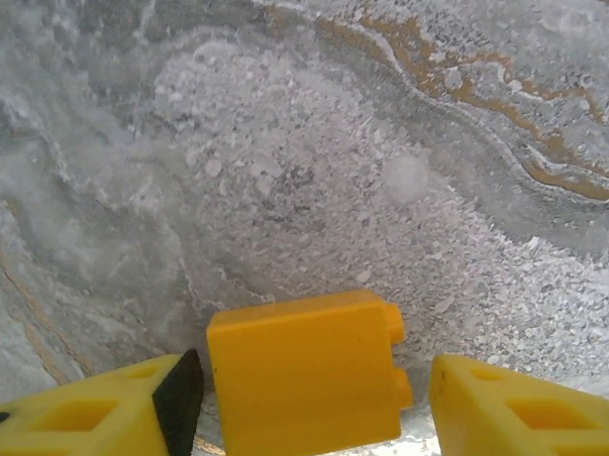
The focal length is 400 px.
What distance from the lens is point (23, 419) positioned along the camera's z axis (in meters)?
0.06

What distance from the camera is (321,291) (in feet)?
0.33

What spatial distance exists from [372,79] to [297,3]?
0.03 metres

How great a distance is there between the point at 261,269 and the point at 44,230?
5.1 cm

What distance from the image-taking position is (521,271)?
104 mm

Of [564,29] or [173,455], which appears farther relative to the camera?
[564,29]

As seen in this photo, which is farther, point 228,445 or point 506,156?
point 506,156

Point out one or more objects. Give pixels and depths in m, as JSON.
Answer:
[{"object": "studded brick", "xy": [302, 388], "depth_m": 0.084}]

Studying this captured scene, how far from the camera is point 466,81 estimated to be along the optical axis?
10.1 cm

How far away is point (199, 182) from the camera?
0.313ft

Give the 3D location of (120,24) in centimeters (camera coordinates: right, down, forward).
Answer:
(-4.3, -4.8, 9.2)

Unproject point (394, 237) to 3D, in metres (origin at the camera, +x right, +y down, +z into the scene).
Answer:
(0.023, 0.002, 0.101)

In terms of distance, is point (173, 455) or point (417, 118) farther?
point (417, 118)

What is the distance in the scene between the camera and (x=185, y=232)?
95 mm

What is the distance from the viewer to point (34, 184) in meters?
0.09

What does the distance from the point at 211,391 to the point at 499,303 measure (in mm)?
78

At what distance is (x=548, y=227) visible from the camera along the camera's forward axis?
0.10m

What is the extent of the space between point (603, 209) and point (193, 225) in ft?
0.36
